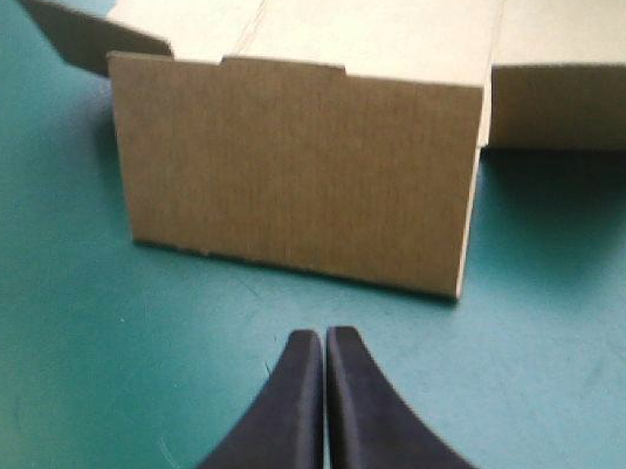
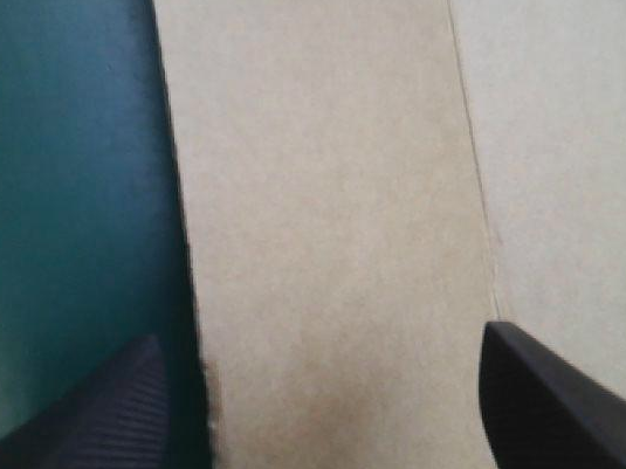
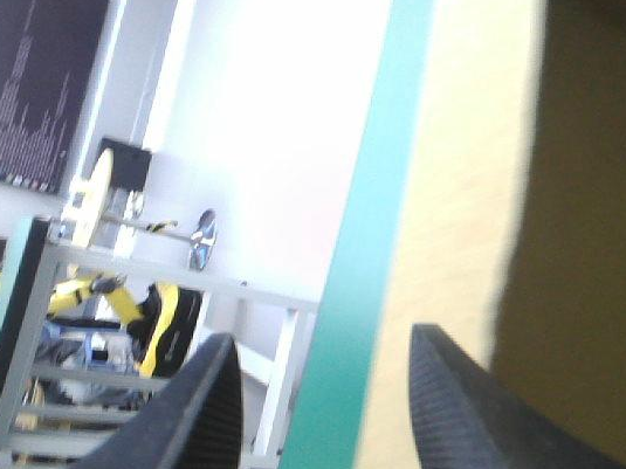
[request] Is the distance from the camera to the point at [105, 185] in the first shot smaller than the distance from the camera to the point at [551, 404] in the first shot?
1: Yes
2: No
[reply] 2
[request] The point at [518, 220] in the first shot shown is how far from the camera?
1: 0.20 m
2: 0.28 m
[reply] 2
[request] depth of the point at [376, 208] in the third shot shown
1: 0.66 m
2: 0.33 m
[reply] 1
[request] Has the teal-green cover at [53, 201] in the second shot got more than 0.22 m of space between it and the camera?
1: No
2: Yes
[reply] 1
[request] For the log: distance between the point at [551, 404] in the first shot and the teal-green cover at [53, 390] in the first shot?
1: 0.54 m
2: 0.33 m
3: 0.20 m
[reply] 3
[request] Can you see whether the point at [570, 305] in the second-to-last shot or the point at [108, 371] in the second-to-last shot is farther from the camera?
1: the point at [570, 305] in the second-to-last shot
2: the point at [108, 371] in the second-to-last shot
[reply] 1
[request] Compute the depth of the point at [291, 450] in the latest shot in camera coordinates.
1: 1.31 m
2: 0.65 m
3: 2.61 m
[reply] 2
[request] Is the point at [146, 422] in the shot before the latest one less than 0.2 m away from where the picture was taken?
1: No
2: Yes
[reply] 2
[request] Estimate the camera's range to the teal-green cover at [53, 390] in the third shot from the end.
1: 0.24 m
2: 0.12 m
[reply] 1
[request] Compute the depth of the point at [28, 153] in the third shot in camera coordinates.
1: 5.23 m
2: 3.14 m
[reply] 1
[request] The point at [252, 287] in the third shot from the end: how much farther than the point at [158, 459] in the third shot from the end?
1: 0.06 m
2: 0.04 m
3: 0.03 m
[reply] 2
